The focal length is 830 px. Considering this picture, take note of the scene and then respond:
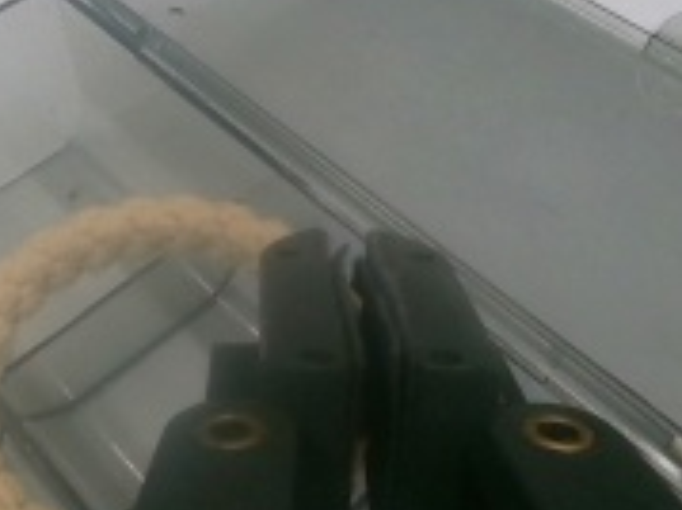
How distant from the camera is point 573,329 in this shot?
17.7cm

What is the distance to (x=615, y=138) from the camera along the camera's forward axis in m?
0.209

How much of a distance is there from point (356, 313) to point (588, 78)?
0.152 metres

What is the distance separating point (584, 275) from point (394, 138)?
0.185ft

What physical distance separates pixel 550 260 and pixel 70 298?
106mm

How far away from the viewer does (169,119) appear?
0.209 m

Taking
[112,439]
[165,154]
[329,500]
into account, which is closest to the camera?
[329,500]

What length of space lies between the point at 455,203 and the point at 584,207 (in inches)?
1.18

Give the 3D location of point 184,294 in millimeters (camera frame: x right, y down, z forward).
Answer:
(-34, 9, 179)

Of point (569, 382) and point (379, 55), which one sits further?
point (379, 55)

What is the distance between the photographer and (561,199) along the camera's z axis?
0.198m

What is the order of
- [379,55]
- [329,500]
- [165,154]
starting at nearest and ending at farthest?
[329,500] → [165,154] → [379,55]

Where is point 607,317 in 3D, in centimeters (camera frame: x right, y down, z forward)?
(5.6, 1.3, 17.9)

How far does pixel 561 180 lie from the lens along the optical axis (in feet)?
0.660

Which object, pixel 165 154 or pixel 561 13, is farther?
pixel 561 13

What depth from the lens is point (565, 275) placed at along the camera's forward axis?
0.185 metres

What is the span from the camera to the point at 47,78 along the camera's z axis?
0.709 ft

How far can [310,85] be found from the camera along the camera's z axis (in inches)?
8.57

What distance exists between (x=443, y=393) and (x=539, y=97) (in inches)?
6.17

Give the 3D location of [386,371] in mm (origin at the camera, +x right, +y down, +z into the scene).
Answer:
(4, 11, 81)

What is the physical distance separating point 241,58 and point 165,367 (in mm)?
94

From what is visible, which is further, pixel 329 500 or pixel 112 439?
pixel 112 439

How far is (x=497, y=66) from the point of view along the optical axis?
223 mm
